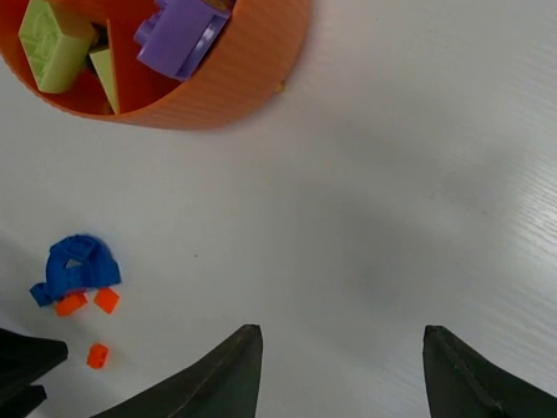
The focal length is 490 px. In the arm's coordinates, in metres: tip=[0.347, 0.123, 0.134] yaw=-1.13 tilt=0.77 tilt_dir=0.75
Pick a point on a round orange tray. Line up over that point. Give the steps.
Round orange tray: pixel (251, 59)
Spot straight below the gripper: (415, 269)
Gap right in the picture ~ -0.067 m
Gap up in the picture ~ 0.106 m
Picture right, in the arm's axes = (cos(yaw), sin(yaw)) = (cos(-1.13), sin(-1.13)) = (0.427, -0.904)
Picture up, in the arm's axes = (-sin(yaw), cos(yaw)) = (0.904, 0.427)
Move = gap right * picture right + gap up * picture up = -0.067 * (0.427, -0.904) + 0.106 * (0.904, 0.427) = (0.067, 0.106) m
New position = tip + move = (0.347, 0.123) + (0.067, 0.106) = (0.414, 0.229) m
Length of the move = sqrt(0.067**2 + 0.106**2) = 0.125 m
Already lined up (within 0.02 m)? 0.125 >= 0.02, so no
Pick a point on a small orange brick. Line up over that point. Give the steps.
Small orange brick: pixel (71, 302)
Spot straight below the gripper: (415, 269)
Gap right in the picture ~ -0.252 m
Gap up in the picture ~ -0.034 m
Picture right, in the arm's axes = (cos(yaw), sin(yaw)) = (cos(-1.13), sin(-1.13)) = (0.427, -0.904)
Picture up, in the arm's axes = (-sin(yaw), cos(yaw)) = (0.904, 0.427)
Move = gap right * picture right + gap up * picture up = -0.252 * (0.427, -0.904) + (-0.034) * (0.904, 0.427) = (-0.138, 0.213) m
New position = tip + move = (0.347, 0.123) + (-0.138, 0.213) = (0.209, 0.336) m
Length of the move = sqrt((-0.138)**2 + 0.213**2) = 0.254 m
Already lined up (within 0.02 m)? 0.254 >= 0.02, so no
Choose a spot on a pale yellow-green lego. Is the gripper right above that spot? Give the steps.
Pale yellow-green lego: pixel (57, 39)
Spot straight below the gripper: (415, 269)
Gap right in the picture ~ -0.148 m
Gap up in the picture ~ 0.113 m
Picture right, in the arm's axes = (cos(yaw), sin(yaw)) = (cos(-1.13), sin(-1.13)) = (0.427, -0.904)
Picture up, in the arm's axes = (-sin(yaw), cos(yaw)) = (0.904, 0.427)
Move = gap right * picture right + gap up * picture up = -0.148 * (0.427, -0.904) + 0.113 * (0.904, 0.427) = (0.039, 0.182) m
New position = tip + move = (0.347, 0.123) + (0.039, 0.182) = (0.386, 0.305) m
Length of the move = sqrt(0.039**2 + 0.182**2) = 0.186 m
Lined up (within 0.02 m)? 0.186 >= 0.02, so no
